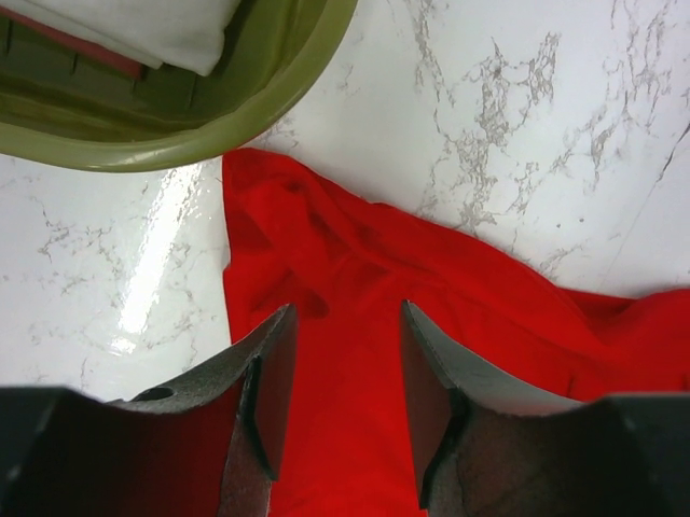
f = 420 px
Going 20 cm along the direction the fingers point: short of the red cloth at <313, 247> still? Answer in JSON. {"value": false}
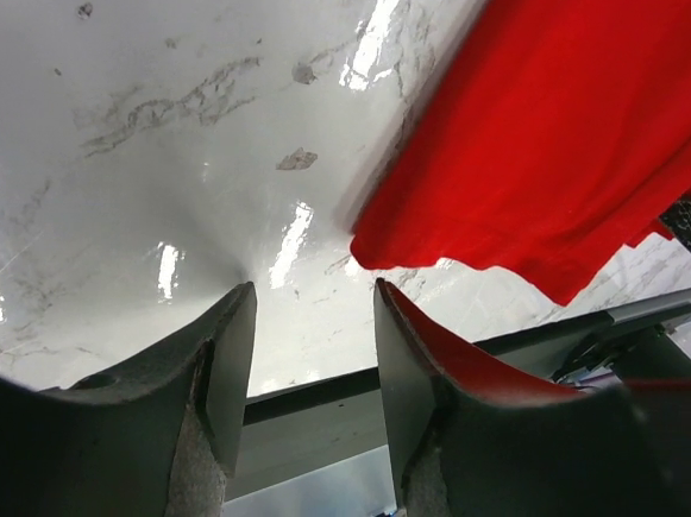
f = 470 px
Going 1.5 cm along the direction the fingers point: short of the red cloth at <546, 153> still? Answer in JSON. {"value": true}
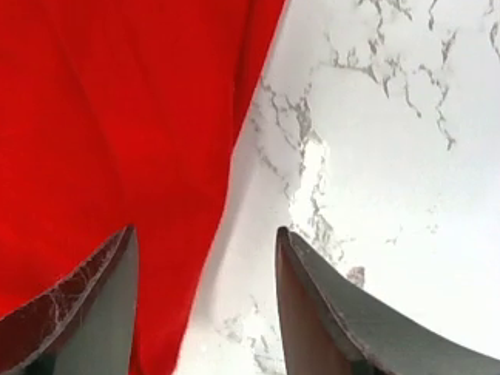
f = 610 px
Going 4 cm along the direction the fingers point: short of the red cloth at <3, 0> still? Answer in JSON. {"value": true}
